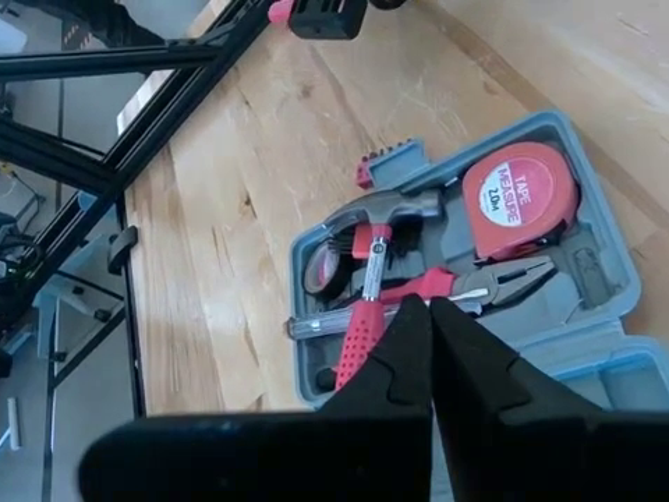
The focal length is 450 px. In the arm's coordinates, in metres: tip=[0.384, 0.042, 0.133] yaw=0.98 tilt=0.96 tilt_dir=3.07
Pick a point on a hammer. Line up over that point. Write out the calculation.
Hammer: pixel (381, 208)
Going straight down, the gripper lands at: (585, 393)
Gap right in the image ≈ -0.092 m
Gap up in the image ≈ 0.113 m
Image right, in the arm's axes = (cos(yaw), sin(yaw)) = (cos(0.98), sin(0.98)) = (0.557, 0.830)
Image up, in the arm's axes = (-sin(yaw), cos(yaw)) = (-0.830, 0.557)
Move = gap right * image right + gap up * image up = -0.092 * (0.557, 0.830) + 0.113 * (-0.830, 0.557) = (-0.145, -0.013) m
New position = tip + move = (0.384, 0.042) + (-0.145, -0.013) = (0.239, 0.029) m
Distance to move = sqrt((-0.145)^2 + (-0.013)^2) = 0.146 m
Lined up before moving (within 0.02 m)? 0.146 >= 0.02, so no
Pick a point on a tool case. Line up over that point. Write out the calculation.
Tool case: pixel (560, 326)
Going straight down, the gripper lands at: (585, 393)
Gap right in the image ≈ 0.000 m
Gap up in the image ≈ 0.027 m
Image right, in the arm's axes = (cos(yaw), sin(yaw)) = (cos(0.98), sin(0.98)) = (0.557, 0.830)
Image up, in the arm's axes = (-sin(yaw), cos(yaw)) = (-0.830, 0.557)
Move = gap right * image right + gap up * image up = 0.000 * (0.557, 0.830) + 0.027 * (-0.830, 0.557) = (-0.022, 0.015) m
New position = tip + move = (0.384, 0.042) + (-0.022, 0.015) = (0.362, 0.057) m
Distance to move = sqrt((-0.022)^2 + 0.015^2) = 0.027 m
Lined up before moving (within 0.02 m)? 0.027 >= 0.02, so no
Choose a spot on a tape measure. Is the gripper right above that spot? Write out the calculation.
Tape measure: pixel (520, 187)
Going straight down, the gripper lands at: (585, 393)
Gap right in the image ≈ -0.008 m
Gap up in the image ≈ 0.102 m
Image right, in the arm's axes = (cos(yaw), sin(yaw)) = (cos(0.98), sin(0.98)) = (0.557, 0.830)
Image up, in the arm's axes = (-sin(yaw), cos(yaw)) = (-0.830, 0.557)
Move = gap right * image right + gap up * image up = -0.008 * (0.557, 0.830) + 0.102 * (-0.830, 0.557) = (-0.089, 0.050) m
New position = tip + move = (0.384, 0.042) + (-0.089, 0.050) = (0.295, 0.092) m
Distance to move = sqrt((-0.089)^2 + 0.050^2) = 0.102 m
Lined up (within 0.02 m)? 0.102 >= 0.02, so no
